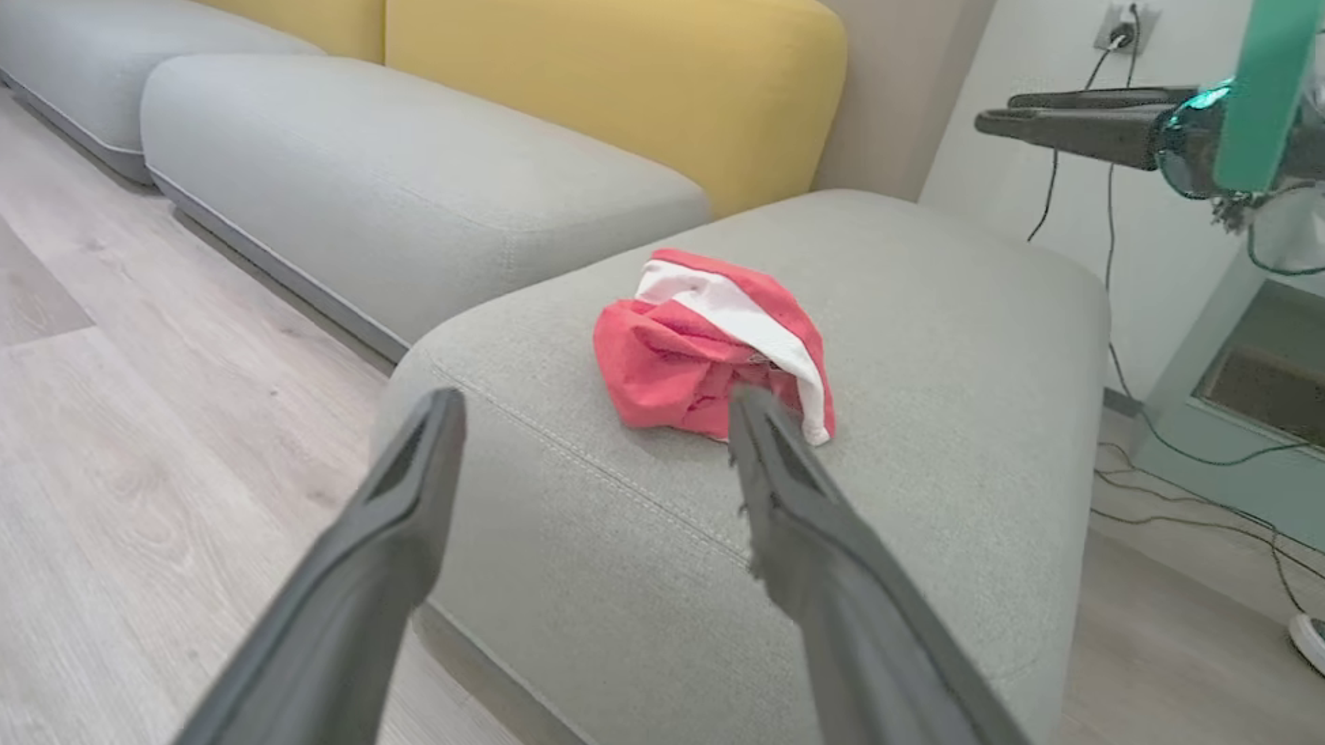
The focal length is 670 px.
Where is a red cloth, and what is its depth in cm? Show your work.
Pixel: (712, 332)
Opposite edges: (594, 329), (823, 363)
Apparent span = √((823 - 594)² + (363 - 329)²) = 232 px
Physical span ≈ 16.3 cm
Depth = focal length × physical span / apparent span = 670 × 16.3 / 232 = 47.1 cm
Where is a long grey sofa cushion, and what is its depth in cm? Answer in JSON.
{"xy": [422, 200], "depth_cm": 93.6}
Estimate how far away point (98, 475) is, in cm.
81.7
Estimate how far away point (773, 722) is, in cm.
40.9
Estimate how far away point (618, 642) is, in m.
0.466
